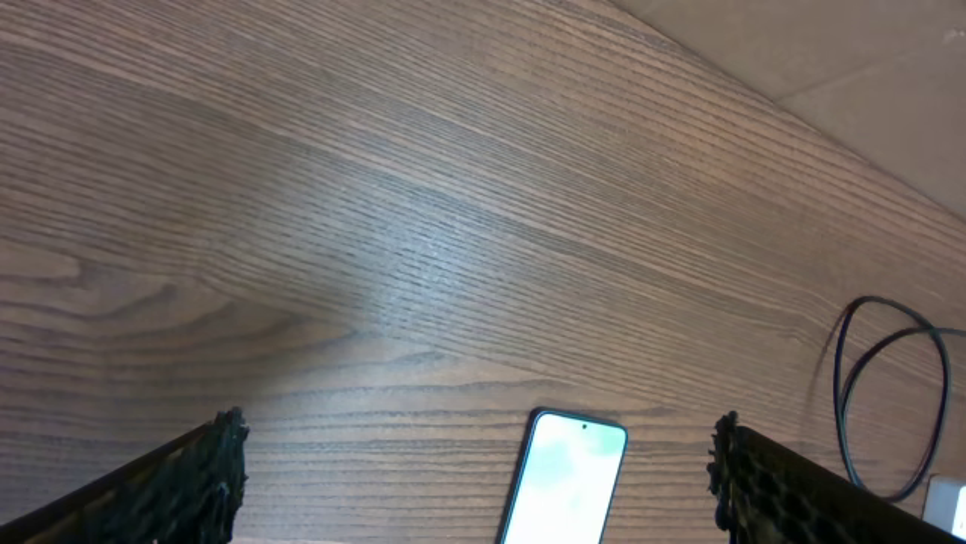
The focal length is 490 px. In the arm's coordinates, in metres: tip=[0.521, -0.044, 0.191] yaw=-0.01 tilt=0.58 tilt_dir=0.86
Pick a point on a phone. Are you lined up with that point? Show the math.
Phone: pixel (575, 445)
Where the gripper would land: (346, 324)
Gap right in the image ≈ 0.146 m
Gap up in the image ≈ -0.086 m
Image right, in the arm's axes = (cos(yaw), sin(yaw)) = (cos(-0.01), sin(-0.01)) = (1.000, -0.010)
Image up, in the arm's axes = (-sin(yaw), cos(yaw)) = (0.010, 1.000)
Move = gap right × image right + gap up × image up = 0.146 × (1.000, -0.010) + (-0.086) × (0.010, 1.000) = (0.145, -0.087) m
New position = tip + move = (0.521, -0.044) + (0.145, -0.087) = (0.666, -0.131) m
Length of the move = √(0.145² + (-0.087)²) = 0.169 m
Lined up (within 0.02 m)? 0.169 ≥ 0.02, so no
